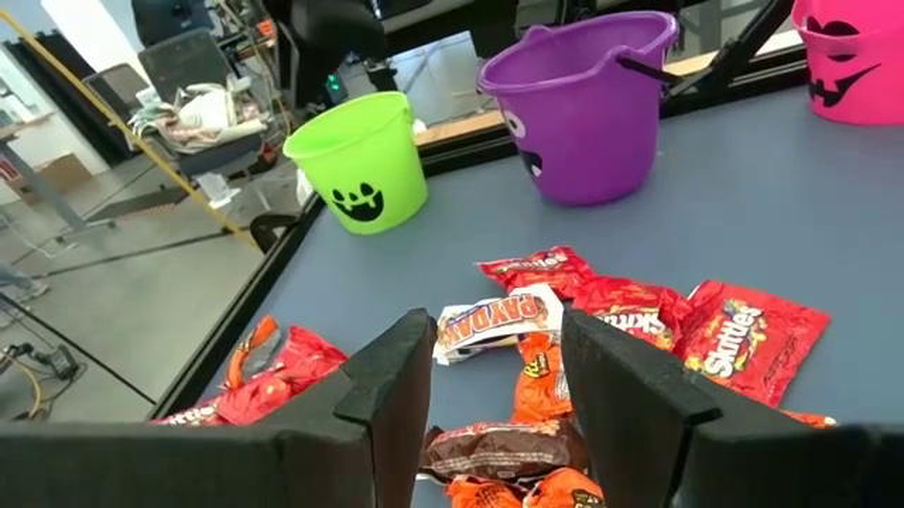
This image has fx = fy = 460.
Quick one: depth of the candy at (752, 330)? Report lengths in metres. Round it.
Approximately 0.26 metres.
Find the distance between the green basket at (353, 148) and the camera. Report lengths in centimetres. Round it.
Approximately 45 centimetres.
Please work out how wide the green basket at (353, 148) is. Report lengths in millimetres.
Approximately 116 millimetres.
